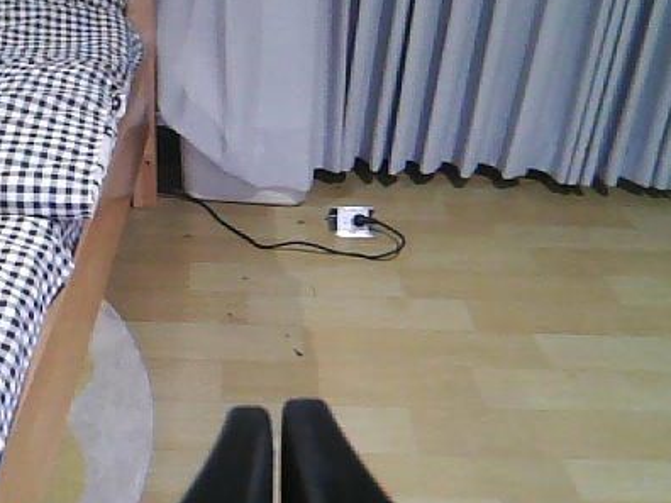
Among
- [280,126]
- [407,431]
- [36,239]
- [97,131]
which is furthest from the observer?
[280,126]

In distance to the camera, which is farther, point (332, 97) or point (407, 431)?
point (332, 97)

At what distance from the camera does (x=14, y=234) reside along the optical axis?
104.1 cm

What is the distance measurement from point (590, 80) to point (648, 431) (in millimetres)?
1060

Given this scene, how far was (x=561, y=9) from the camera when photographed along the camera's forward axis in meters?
2.242

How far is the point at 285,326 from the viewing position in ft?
5.860

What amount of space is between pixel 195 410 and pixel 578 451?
68.9 centimetres

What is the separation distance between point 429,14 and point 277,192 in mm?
606

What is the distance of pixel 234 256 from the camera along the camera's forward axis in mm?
2017

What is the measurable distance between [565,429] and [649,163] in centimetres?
114.4

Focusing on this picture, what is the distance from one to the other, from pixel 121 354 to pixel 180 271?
1.162 ft

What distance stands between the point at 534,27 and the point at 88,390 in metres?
1.494

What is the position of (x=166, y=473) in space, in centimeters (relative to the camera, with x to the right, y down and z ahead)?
(-27.9, 36.9, 137.9)

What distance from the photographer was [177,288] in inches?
73.35

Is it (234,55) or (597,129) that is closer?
(234,55)

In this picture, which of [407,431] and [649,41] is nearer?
[407,431]

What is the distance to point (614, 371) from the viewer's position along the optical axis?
1.762 metres

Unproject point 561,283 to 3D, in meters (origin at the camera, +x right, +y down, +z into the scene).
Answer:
(0.535, 0.077, 2.051)

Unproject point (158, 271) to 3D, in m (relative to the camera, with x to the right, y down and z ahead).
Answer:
(-0.409, 0.048, 1.920)

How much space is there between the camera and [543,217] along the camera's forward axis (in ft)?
7.714

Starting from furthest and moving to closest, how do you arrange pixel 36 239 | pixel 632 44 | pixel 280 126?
pixel 632 44 → pixel 280 126 → pixel 36 239

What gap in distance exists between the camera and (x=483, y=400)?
1.640m

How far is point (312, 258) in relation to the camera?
2.045 metres
